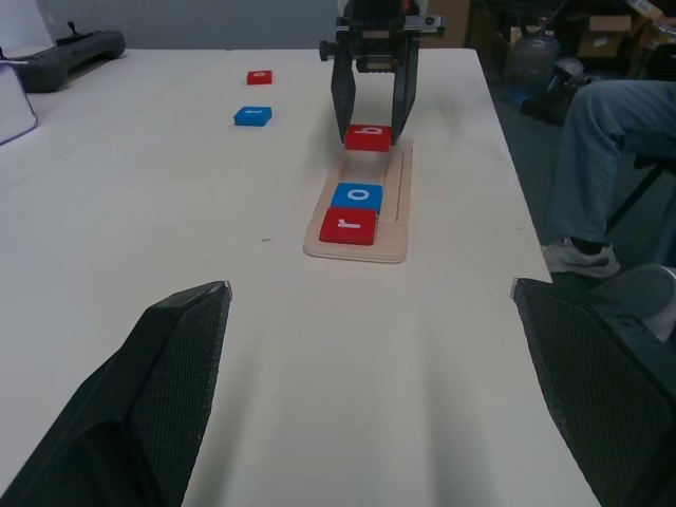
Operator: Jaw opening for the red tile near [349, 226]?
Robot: About 3.3 cm, judging by the image.
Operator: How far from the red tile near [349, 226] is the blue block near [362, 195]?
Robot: 3.9 cm
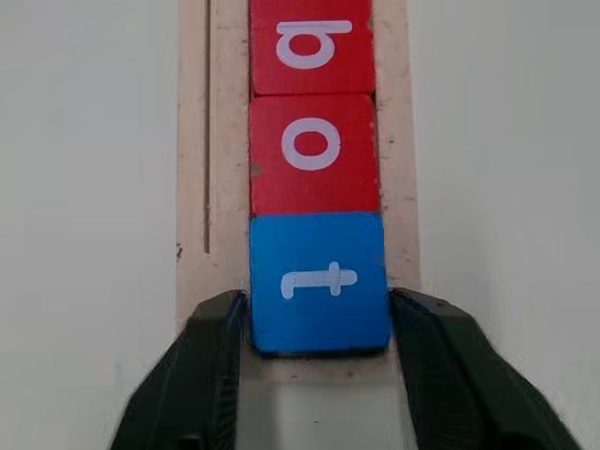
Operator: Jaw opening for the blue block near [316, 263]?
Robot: About 3.1 cm, judging by the image.
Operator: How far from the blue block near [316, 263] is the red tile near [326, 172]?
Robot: 2.2 cm
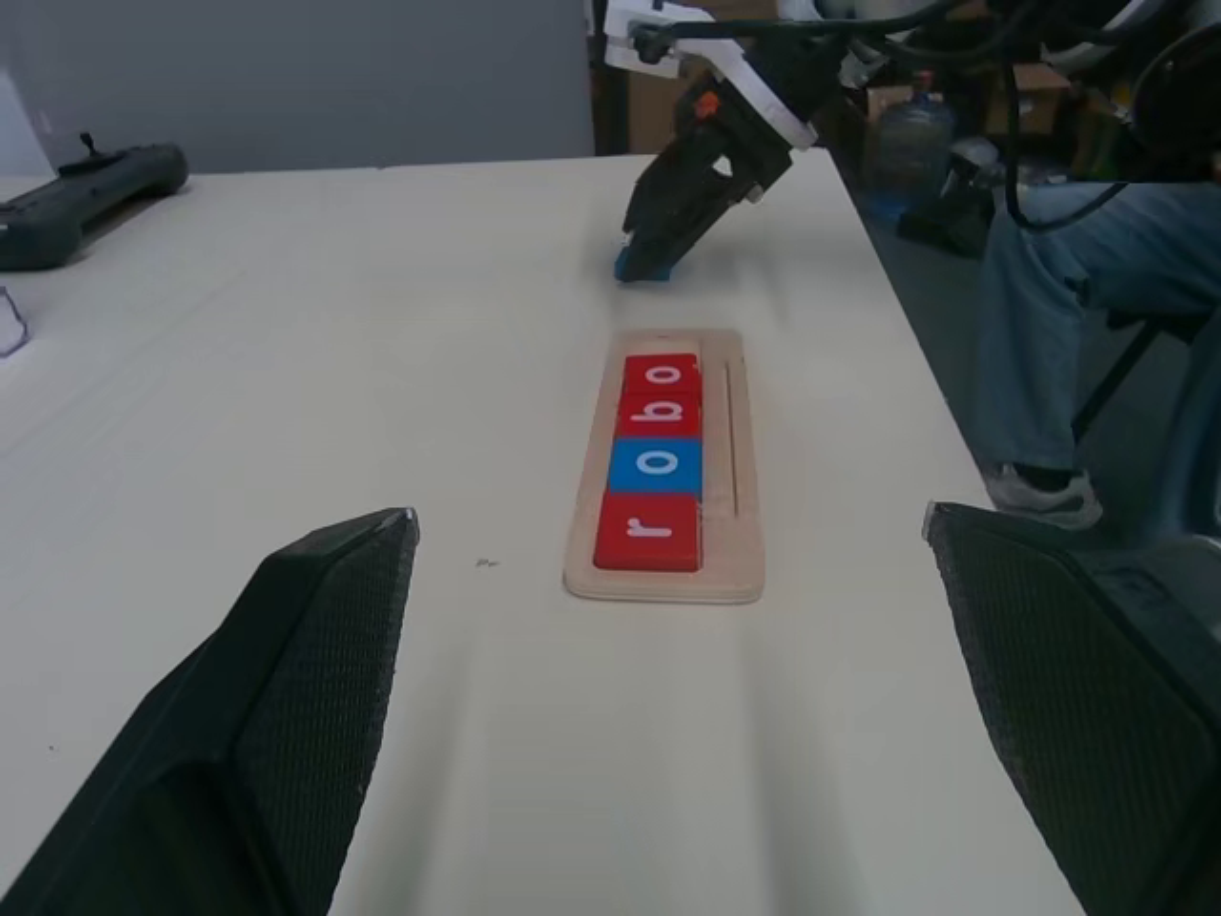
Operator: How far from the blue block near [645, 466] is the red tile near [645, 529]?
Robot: 3.5 cm
